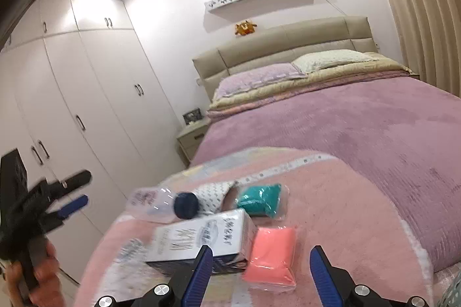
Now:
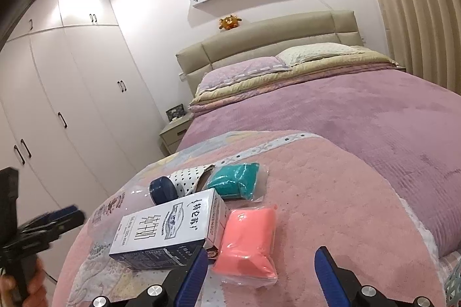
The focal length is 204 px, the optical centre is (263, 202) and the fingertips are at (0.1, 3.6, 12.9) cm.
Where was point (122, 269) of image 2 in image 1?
[154, 274]
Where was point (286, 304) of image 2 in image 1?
[302, 306]
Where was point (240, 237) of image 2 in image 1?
[266, 252]
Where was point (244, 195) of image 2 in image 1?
[268, 214]
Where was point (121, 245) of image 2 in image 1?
[158, 254]
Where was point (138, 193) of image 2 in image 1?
[168, 205]
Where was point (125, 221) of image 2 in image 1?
[160, 232]
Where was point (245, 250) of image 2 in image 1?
[271, 262]
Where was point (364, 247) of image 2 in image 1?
[366, 263]
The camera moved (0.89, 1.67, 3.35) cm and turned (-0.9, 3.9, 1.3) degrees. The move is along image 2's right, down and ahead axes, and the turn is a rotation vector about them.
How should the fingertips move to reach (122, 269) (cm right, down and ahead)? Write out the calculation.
Match in image 1: (154, 274)
Lens distortion: too large to triangulate
Depth ≈ 19.7 cm
Right of the camera ≈ -17.5 cm
Down from the camera ≈ 8.4 cm
Offset = (right, down, depth) - fingertips = (-17.5, 8.4, 19.7) - (0.1, 3.6, 12.9) = (-17.6, 4.8, 6.8) cm
Between the fingers? no
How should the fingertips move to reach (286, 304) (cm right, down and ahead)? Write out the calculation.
Match in image 1: (302, 306)
Lens distortion: too large to triangulate
Depth ≈ 12.7 cm
Right of the camera ≈ 1.6 cm
Down from the camera ≈ 7.1 cm
Offset = (right, down, depth) - fingertips = (1.6, 7.1, 12.7) - (0.1, 3.6, 12.9) = (1.5, 3.5, -0.2) cm
Between the fingers? no
